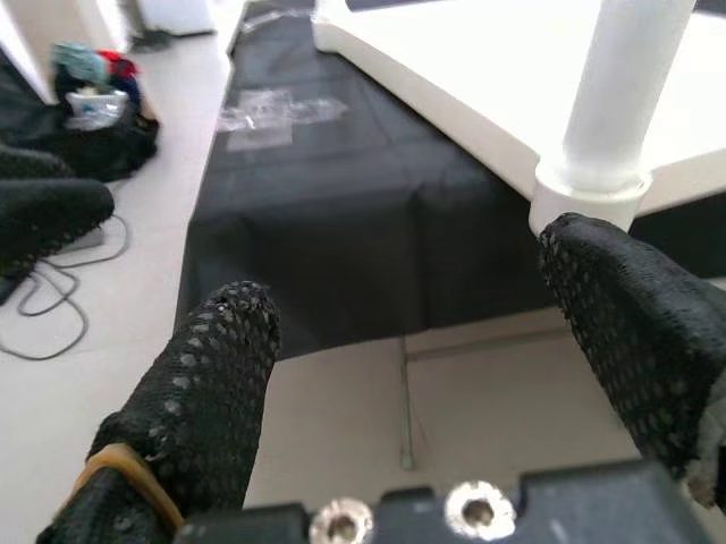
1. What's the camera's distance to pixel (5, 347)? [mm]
Its depth is about 1072 millimeters.
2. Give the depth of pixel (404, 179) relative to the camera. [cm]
It's roughly 35.5 centimeters from the lens.
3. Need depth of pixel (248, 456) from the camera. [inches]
Looks like 3.0 inches.
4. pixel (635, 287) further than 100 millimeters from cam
No.
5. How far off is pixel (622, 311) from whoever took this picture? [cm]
Its depth is about 7.3 centimeters.
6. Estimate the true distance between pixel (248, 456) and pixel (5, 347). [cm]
Roughly 129.9 centimeters in a straight line.
